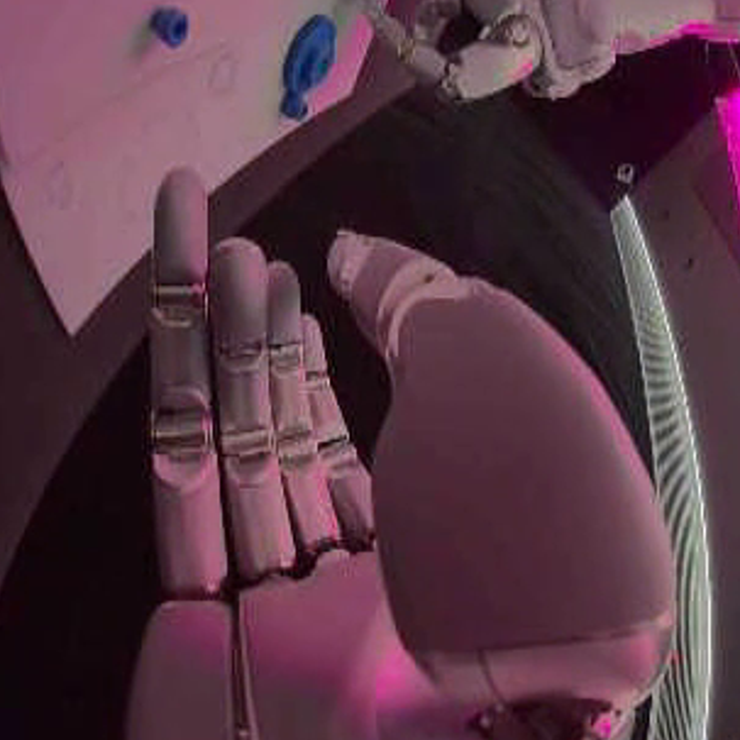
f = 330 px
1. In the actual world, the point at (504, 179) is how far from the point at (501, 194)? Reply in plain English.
0.14m or so.
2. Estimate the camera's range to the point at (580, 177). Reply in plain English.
Around 2.46m.
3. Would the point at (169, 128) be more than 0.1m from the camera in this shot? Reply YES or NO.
YES
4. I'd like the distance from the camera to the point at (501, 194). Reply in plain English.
Roughly 1.48m.
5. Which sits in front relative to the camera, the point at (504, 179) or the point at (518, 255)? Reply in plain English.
The nearer one is the point at (518, 255).
